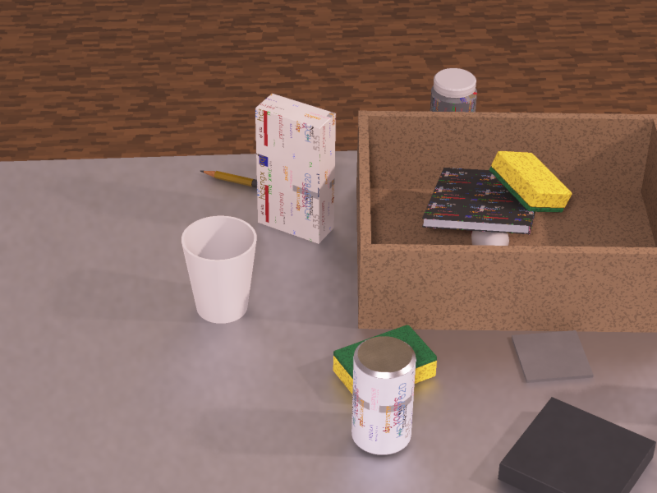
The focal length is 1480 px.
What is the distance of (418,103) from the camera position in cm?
381.1

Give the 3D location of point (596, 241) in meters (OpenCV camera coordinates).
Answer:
(0.349, -0.006, 1.923)

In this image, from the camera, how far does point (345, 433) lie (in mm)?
1646

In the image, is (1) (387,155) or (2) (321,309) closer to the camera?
(2) (321,309)

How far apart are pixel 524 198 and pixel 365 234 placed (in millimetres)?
217

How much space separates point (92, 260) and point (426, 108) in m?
2.017

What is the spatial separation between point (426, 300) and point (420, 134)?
291 mm

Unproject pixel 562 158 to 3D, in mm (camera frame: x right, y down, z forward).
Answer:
(314, -117, 1980)

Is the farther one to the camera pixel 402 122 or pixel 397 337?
pixel 402 122

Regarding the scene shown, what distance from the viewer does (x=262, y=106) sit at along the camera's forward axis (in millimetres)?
1846

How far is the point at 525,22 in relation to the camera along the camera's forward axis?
415.0 centimetres

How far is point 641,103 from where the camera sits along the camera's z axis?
3819mm

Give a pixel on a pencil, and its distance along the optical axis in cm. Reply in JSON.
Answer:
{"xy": [232, 177], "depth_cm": 201.9}

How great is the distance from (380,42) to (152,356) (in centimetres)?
243.7

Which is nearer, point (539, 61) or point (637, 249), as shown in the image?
point (637, 249)

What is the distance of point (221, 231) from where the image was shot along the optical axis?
1794 millimetres

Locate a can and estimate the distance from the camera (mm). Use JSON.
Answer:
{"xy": [383, 394], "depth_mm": 1560}

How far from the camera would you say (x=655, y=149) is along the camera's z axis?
192.5cm

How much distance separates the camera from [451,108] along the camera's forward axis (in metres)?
1.972
